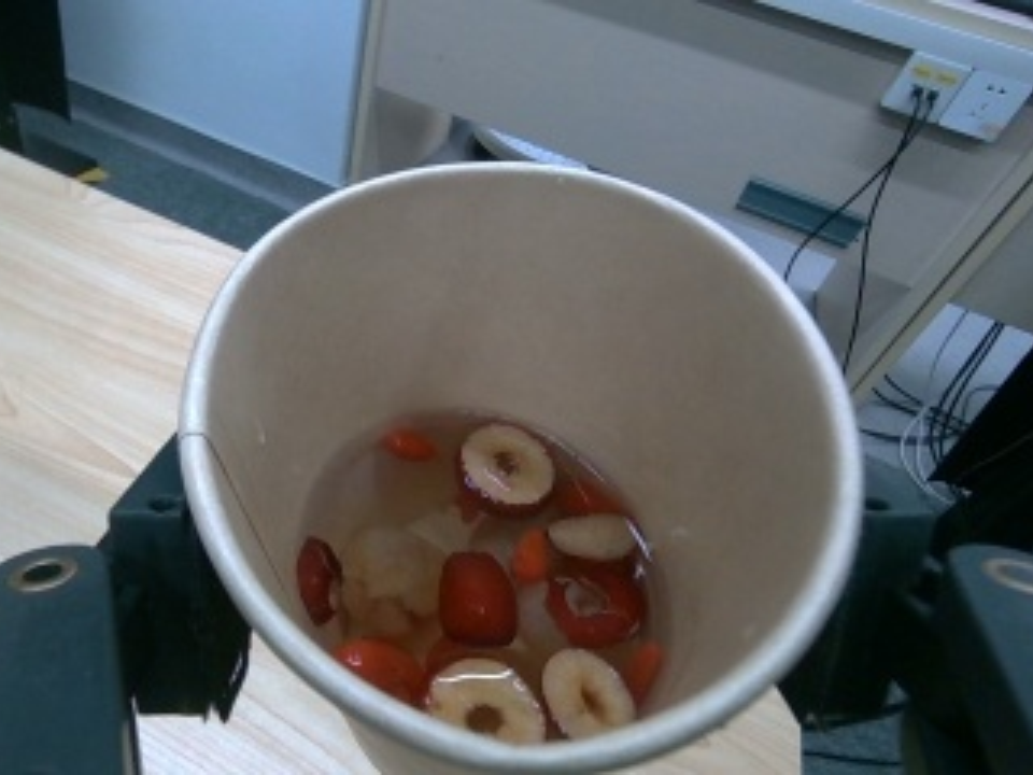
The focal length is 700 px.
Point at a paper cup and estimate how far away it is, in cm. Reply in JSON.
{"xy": [524, 485], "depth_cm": 12.2}
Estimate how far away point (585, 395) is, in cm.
12.6
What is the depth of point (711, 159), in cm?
129.7
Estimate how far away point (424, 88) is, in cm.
144.8
